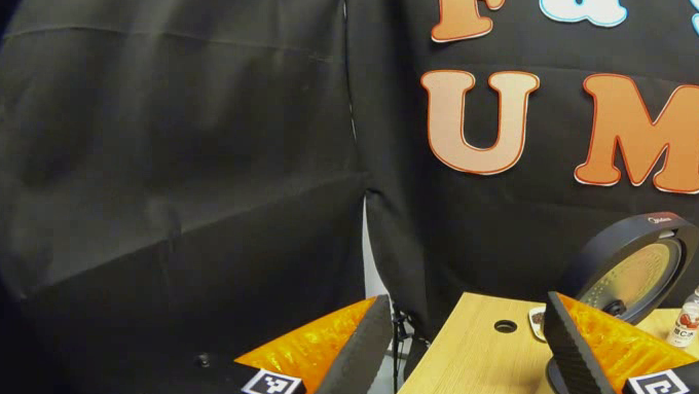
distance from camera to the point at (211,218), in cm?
61.8
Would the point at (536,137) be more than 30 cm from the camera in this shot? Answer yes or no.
Yes
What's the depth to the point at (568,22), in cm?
56.4
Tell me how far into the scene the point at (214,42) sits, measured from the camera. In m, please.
0.579
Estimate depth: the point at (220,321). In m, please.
0.622
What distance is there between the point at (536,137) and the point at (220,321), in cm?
88.1
